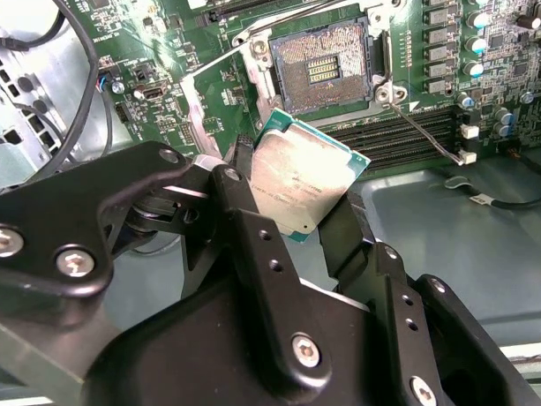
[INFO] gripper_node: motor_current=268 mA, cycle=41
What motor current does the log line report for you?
268 mA
What's the range from the camera to the spot at (197, 121)? Give it in inches. Number only.
7.2
Of the surface at (447, 76) and the surface at (277, 389), is the latter farther from the camera? (Y/N)
N
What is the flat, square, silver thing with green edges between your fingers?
A computer processor (CPU)
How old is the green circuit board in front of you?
Can't tell from the photo
Say the depth of the surface at (95, 177). Give it in inches. Number only.
3.4
Find the distance between the surface at (440, 68) and the camera. Give it in inches. Number only.
8.5
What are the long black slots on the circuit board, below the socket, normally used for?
Holding memory modules
